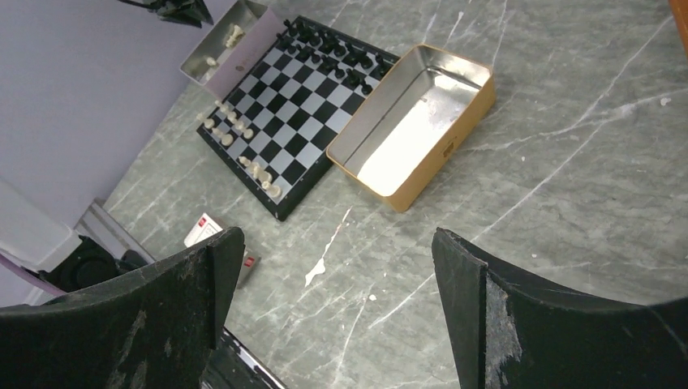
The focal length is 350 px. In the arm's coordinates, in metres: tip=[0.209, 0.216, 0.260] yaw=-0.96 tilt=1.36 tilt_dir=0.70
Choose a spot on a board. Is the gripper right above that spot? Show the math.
Board: at (292, 101)
Where the gripper would land: (445, 315)
Gap right in the picture: about -0.192 m
Gap up in the picture: about 0.326 m
Picture right, in the arm's axes = (cos(yaw), sin(yaw)) = (cos(-0.96), sin(-0.96)) = (0.574, -0.819)
Picture up, in the arm's axes = (-sin(yaw), cos(yaw)) = (0.819, 0.574)
Move = gap right * picture right + gap up * picture up = -0.192 * (0.574, -0.819) + 0.326 * (0.819, 0.574) = (0.157, 0.344) m
Target = tip + move = (0.209, 0.216) + (0.157, 0.344) = (0.366, 0.560) m
Distance to move = sqrt(0.157^2 + 0.344^2) = 0.378 m
Lined up (within 0.02 m)? 0.378 >= 0.02, so no
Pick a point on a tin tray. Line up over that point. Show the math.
Tin tray: at (426, 105)
Where the gripper would land: (445, 315)
Gap right in the picture: about 0.009 m, ignoring height (the point only appears left of the landing spot because of the viewpoint)
Gap up in the picture: about 0.259 m
Picture right, in the arm's axes = (cos(yaw), sin(yaw)) = (cos(-0.96), sin(-0.96)) = (0.574, -0.819)
Picture up, in the arm's axes = (-sin(yaw), cos(yaw)) = (0.819, 0.574)
Move = gap right * picture right + gap up * picture up = 0.009 * (0.574, -0.819) + 0.259 * (0.819, 0.574) = (0.217, 0.141) m
Target = tip + move = (0.209, 0.216) + (0.217, 0.141) = (0.426, 0.357) m
Distance to move = sqrt(0.217^2 + 0.141^2) = 0.259 m
Lined up before the move (within 0.02 m)? 0.259 >= 0.02, so no
